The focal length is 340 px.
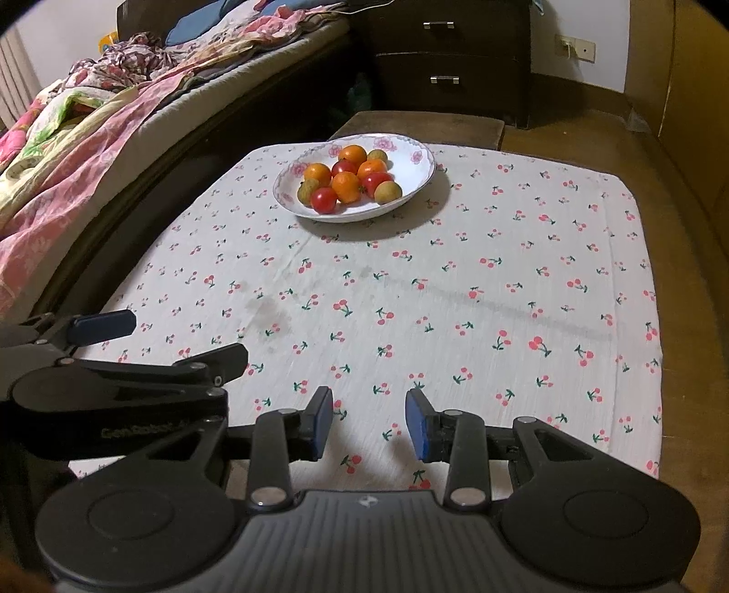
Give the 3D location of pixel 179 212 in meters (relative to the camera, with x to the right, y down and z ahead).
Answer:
(-0.298, -0.166, 0.462)

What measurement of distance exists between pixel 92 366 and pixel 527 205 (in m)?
0.382

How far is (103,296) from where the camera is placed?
0.359 meters

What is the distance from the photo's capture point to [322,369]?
0.255 metres

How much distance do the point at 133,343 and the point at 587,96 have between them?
163.6cm

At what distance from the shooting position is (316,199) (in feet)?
1.107

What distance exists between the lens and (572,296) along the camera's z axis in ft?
0.807

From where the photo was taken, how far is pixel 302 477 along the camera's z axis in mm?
209

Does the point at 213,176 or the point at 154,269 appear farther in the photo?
the point at 213,176

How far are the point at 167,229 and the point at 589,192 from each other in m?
0.553

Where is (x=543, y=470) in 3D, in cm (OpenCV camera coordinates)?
(3.8, 3.3, 6.1)

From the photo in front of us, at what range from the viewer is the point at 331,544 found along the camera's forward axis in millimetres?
45

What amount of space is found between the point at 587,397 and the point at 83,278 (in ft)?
1.806

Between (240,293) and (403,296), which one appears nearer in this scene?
(403,296)

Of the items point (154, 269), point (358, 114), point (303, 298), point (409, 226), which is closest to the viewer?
point (303, 298)

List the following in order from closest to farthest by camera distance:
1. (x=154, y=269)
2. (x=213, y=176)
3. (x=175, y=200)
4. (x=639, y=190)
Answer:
(x=154, y=269)
(x=175, y=200)
(x=213, y=176)
(x=639, y=190)

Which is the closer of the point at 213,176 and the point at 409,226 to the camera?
the point at 409,226

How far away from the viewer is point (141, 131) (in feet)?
1.173

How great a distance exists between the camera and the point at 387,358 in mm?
251

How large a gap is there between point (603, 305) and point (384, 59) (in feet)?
3.479

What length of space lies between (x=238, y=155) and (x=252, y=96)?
0.460 ft

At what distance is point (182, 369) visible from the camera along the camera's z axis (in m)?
0.129

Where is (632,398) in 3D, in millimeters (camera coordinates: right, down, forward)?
(192, 59, 186)
